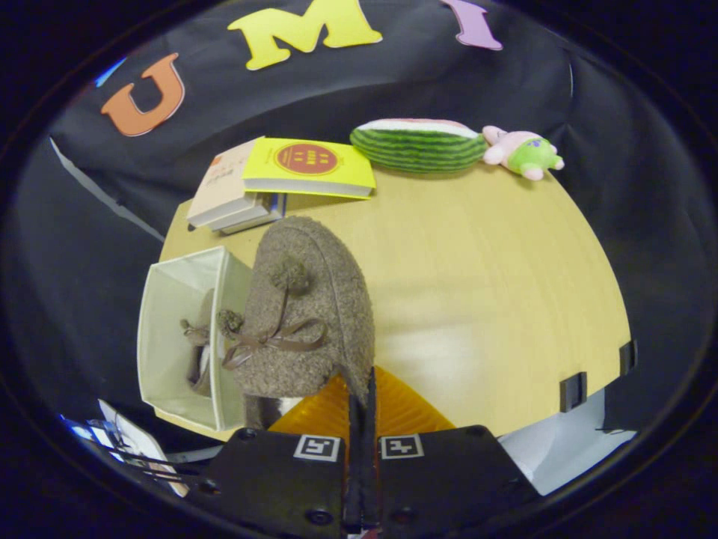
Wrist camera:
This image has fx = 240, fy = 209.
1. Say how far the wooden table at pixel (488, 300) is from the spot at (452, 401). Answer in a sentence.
The estimated distance from the spot at (452, 401) to the wooden table at pixel (488, 300) is 19 centimetres.
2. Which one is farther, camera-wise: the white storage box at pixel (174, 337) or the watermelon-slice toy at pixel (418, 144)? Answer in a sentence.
From the camera's viewpoint, the farther of the white storage box at pixel (174, 337) and the watermelon-slice toy at pixel (418, 144) is the watermelon-slice toy.
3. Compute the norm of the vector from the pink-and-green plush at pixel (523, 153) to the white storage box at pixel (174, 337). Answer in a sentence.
Between the pink-and-green plush at pixel (523, 153) and the white storage box at pixel (174, 337), the distance is 83 centimetres.
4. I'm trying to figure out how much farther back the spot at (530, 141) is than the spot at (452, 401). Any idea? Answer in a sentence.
The depth gap between the spot at (452, 401) and the farther spot at (530, 141) is 9 centimetres.
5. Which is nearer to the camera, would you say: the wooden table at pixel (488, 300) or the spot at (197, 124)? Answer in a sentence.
Between the wooden table at pixel (488, 300) and the spot at (197, 124), the one more in the foreground is the wooden table at pixel (488, 300).
